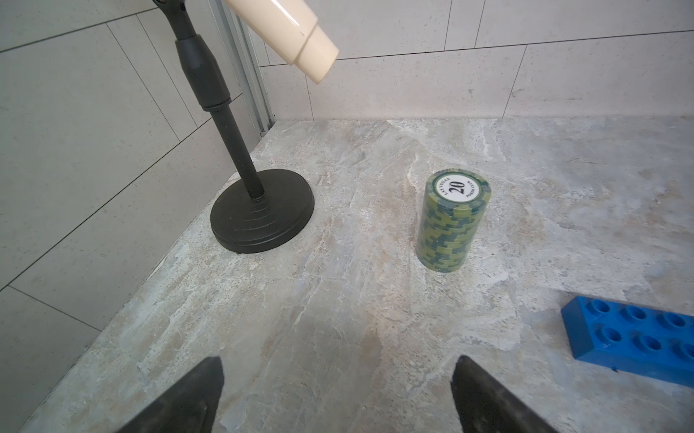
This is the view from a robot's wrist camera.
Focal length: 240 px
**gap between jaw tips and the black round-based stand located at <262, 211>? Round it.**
~19 cm

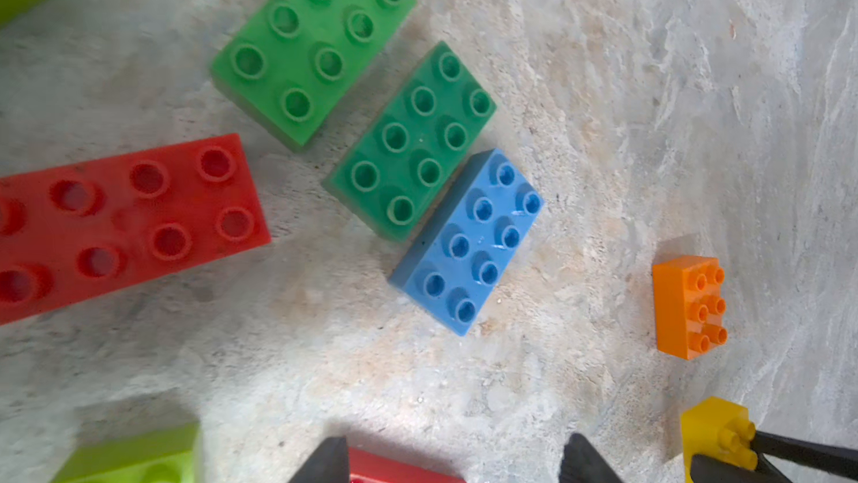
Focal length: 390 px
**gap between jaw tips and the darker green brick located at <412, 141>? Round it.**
~9 cm

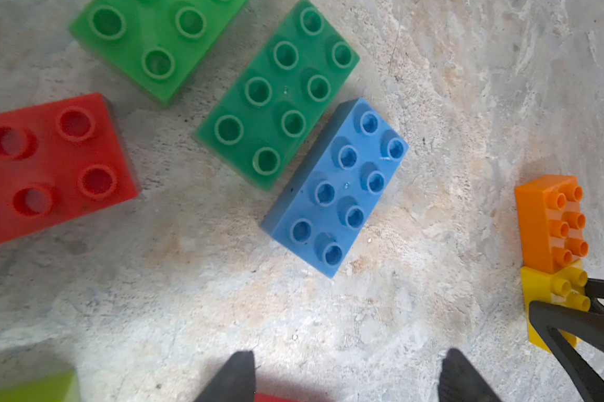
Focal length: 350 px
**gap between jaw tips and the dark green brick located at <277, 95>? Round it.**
~8 cm

